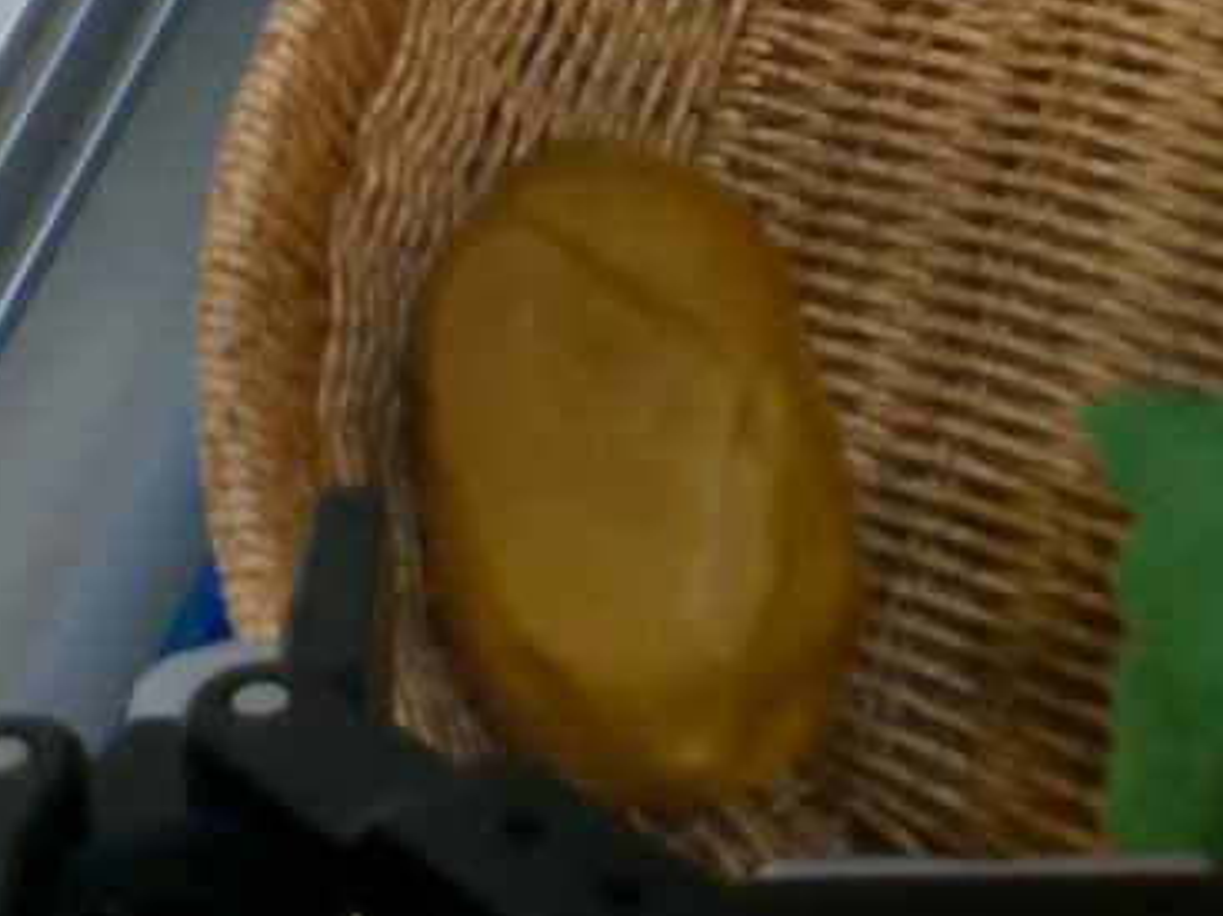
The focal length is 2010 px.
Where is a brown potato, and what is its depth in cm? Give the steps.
Location: (634, 461)
Endpoints: (581, 142), (676, 804)
Size in the image = √((676 - 581)² + (804 - 142)²) = 669 px
Physical size ≈ 8.7 cm
Depth = focal length × physical size / size in the image = 2010 × 8.7 / 669 = 26.1 cm
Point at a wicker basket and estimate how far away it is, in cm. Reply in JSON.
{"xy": [954, 64], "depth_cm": 31.6}
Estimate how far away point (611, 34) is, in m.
0.322
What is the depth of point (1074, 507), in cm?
28.7
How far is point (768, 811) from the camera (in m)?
0.284
